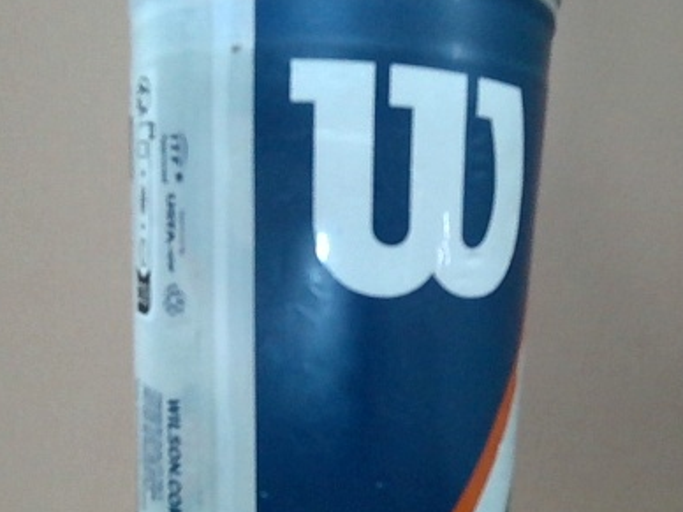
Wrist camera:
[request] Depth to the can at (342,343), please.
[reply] Roughly 8.8 cm
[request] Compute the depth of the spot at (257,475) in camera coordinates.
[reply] Roughly 9.1 cm
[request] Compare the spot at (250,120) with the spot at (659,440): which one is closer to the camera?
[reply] The spot at (250,120)
